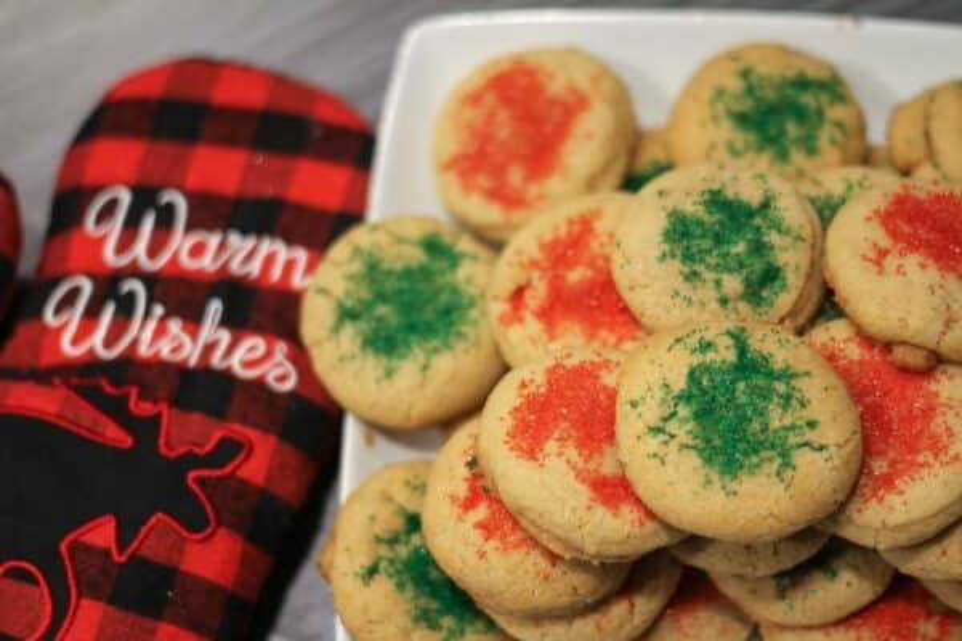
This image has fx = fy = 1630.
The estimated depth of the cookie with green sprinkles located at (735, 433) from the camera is 38.5cm.
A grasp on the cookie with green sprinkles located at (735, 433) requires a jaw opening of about 6.0cm.
